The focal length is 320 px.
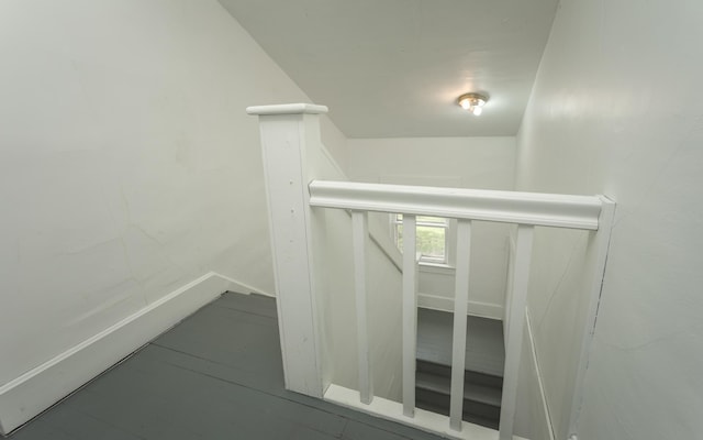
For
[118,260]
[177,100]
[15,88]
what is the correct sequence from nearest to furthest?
[15,88] → [118,260] → [177,100]

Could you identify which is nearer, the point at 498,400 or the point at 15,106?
the point at 15,106

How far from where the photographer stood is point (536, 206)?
2.33 ft

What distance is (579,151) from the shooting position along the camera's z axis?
0.98 metres

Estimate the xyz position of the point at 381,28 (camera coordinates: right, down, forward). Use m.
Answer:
(0.17, -1.10, 1.82)

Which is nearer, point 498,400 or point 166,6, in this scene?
point 166,6

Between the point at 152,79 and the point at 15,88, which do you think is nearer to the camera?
the point at 15,88

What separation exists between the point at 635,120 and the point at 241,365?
1.39 m

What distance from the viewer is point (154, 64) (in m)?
1.44

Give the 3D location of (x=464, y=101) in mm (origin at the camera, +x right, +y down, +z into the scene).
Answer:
(884, -927, 2496)

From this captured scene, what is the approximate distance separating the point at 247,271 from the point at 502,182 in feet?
9.27

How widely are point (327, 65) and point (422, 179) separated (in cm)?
191

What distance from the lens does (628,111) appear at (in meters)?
0.65

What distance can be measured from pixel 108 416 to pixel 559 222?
1459mm

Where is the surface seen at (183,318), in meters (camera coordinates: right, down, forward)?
(-0.84, 0.49, 1.59)

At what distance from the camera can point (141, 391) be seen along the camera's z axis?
45.1 inches

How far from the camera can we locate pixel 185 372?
4.00 feet

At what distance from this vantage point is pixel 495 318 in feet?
12.7

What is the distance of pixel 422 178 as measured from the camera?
3764 mm

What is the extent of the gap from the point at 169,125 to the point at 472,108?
2.13m

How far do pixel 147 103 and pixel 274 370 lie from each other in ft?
4.13

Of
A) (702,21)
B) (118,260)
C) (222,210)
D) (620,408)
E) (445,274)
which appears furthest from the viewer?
(445,274)

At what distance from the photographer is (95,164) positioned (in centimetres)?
122
